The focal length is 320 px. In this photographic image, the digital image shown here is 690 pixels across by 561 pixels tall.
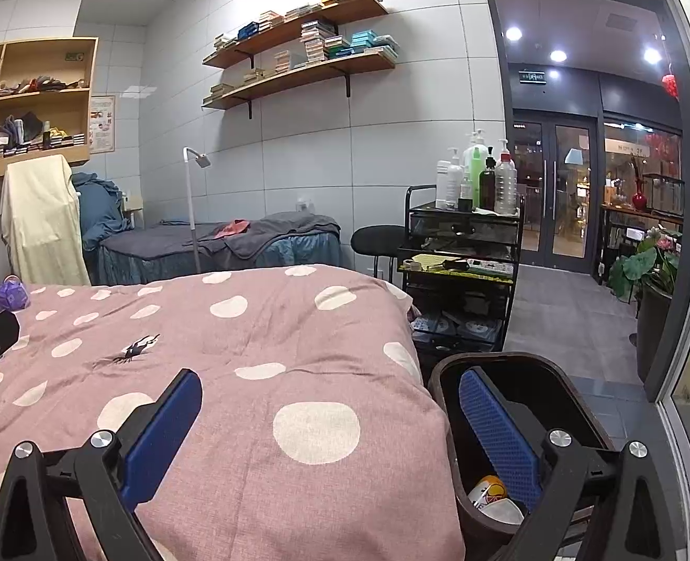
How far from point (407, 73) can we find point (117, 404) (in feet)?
5.04

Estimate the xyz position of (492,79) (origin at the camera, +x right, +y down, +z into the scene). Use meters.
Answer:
(0.627, -0.838, 1.055)

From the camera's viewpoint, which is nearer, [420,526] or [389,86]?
[420,526]

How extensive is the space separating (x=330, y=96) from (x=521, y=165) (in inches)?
131.46

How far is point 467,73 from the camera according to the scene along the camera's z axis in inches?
43.24

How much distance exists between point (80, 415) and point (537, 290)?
359.8 centimetres

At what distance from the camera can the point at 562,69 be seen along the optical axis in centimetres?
281.6

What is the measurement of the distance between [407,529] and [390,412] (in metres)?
0.10

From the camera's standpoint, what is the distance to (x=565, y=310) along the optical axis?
2440 millimetres

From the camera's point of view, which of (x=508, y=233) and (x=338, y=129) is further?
(x=338, y=129)

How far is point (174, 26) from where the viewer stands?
1.88 meters

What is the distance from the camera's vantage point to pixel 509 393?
0.45 meters

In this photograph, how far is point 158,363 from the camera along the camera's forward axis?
35.4 cm

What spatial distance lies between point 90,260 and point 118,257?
0.47 m

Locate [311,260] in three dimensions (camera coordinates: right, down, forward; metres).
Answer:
(-0.133, -0.080, 1.295)

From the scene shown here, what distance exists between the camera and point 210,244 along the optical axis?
1070mm

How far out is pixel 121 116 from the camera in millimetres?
2264

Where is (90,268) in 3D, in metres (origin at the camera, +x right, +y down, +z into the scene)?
(-1.764, -0.084, 1.733)

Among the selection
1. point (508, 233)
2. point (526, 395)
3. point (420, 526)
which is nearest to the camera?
point (420, 526)

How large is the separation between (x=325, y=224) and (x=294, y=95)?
31.26 inches

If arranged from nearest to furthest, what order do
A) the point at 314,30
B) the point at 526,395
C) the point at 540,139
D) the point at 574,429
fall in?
the point at 574,429, the point at 526,395, the point at 314,30, the point at 540,139

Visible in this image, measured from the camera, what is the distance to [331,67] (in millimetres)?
1267

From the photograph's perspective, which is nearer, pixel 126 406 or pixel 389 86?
pixel 126 406
